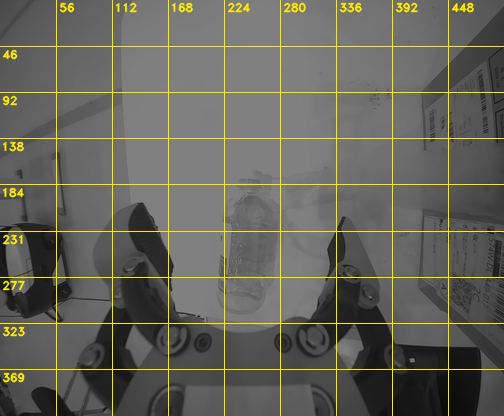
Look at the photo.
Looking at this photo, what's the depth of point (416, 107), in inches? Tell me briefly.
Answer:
From where the picture was taken, point (416, 107) is about 8.0 inches away.
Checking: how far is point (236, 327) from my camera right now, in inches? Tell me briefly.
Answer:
From the viewpoint of this photo, point (236, 327) is 12.0 inches away.
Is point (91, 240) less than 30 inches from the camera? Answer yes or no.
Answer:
No.
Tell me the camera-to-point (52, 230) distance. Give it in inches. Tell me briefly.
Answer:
The range from the camera to point (52, 230) is 53.7 inches.
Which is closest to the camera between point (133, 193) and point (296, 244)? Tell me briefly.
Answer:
Of point (133, 193) and point (296, 244), the one in front from the camera's view is point (296, 244).
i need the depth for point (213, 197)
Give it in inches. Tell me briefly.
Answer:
In camera coordinates, point (213, 197) has a depth of 11.6 inches.
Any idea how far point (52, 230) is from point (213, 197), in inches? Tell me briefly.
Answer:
The distance from point (52, 230) to point (213, 197) is 71.1 inches.
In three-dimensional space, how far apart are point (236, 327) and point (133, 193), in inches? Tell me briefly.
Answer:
Taking depth into account, point (236, 327) and point (133, 193) are 11.7 inches apart.
